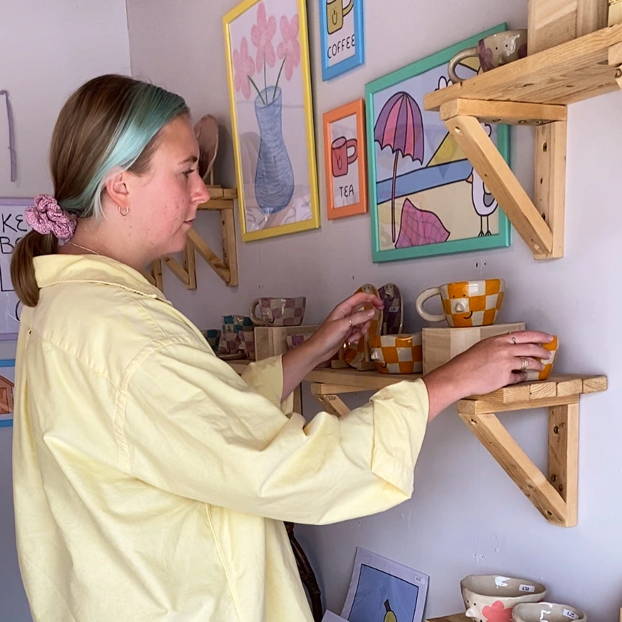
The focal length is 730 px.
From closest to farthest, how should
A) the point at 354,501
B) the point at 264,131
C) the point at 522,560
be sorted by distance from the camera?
the point at 354,501 → the point at 522,560 → the point at 264,131

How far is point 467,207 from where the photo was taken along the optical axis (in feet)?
3.44

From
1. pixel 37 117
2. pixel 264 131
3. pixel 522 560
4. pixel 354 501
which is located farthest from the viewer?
pixel 37 117

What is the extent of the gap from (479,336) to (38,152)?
1648mm

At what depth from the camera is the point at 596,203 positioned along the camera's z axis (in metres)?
0.89

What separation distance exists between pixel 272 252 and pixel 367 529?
615 millimetres

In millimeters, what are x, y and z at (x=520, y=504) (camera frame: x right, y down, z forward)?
(293, 270, 1017)

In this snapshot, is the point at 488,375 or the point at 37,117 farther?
the point at 37,117

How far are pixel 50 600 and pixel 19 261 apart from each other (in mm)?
429

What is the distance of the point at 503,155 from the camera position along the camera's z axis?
3.22 ft

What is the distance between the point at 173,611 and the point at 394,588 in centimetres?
55

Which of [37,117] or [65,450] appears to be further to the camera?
[37,117]

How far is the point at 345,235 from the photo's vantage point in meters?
1.34

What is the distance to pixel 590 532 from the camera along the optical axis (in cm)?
93

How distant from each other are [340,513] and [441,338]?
27cm

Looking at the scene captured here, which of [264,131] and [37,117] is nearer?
[264,131]

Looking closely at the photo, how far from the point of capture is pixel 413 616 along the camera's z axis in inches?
47.8

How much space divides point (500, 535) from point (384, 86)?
2.37 feet

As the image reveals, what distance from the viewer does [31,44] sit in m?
2.07

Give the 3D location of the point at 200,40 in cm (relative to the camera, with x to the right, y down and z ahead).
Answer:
(-28, -68, 183)

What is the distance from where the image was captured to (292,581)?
93 cm

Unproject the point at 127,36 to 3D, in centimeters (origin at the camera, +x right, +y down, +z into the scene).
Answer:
(-56, -84, 222)

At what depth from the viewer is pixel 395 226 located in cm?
120
